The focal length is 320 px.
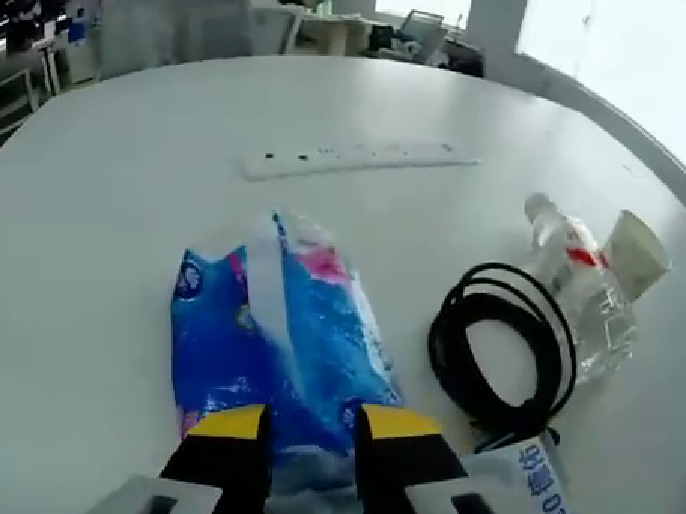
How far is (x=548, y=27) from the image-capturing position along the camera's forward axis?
1633mm

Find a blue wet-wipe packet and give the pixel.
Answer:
(276, 326)

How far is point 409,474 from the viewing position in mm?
66

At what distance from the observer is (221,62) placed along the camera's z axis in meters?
0.59

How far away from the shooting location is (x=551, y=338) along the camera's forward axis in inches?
7.21

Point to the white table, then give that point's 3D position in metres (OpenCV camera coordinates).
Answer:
(72,266), at (-0.229, 0.009, 0.198)

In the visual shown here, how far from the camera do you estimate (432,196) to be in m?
0.28

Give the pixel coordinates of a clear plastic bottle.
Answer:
(584, 281)

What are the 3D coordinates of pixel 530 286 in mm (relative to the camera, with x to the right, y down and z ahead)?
(150, 24, 222)

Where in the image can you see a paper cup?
(637, 251)

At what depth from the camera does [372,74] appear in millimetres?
546

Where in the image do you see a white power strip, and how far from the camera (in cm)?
(358, 157), 32.0 cm

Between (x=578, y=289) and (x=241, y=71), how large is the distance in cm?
64.8

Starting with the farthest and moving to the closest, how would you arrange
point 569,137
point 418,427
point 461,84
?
1. point 461,84
2. point 569,137
3. point 418,427

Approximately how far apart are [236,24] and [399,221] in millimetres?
881

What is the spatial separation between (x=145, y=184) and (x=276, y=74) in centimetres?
37.0

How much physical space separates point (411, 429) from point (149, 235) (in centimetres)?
24.0

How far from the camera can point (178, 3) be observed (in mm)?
605

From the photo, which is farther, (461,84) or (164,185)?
(461,84)

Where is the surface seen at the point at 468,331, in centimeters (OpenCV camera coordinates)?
(8.3, 4.9, 19.4)

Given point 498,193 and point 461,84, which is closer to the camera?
point 498,193

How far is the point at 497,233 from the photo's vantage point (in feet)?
0.85
